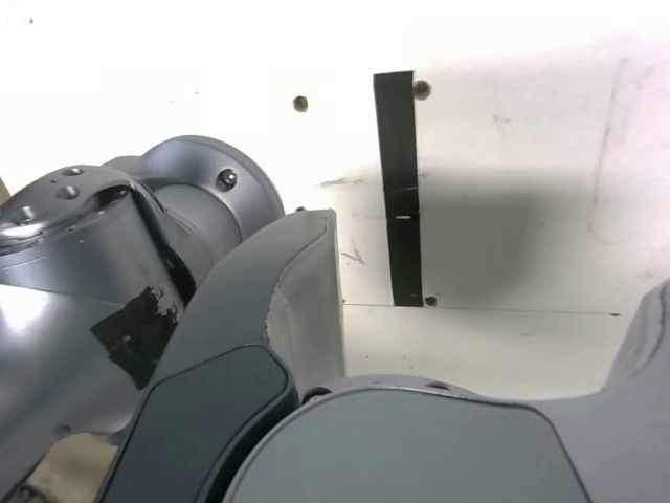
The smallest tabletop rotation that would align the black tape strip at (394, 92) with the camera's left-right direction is 82 deg.
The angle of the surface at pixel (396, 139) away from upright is 89 deg.
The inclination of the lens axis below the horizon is 55 deg.
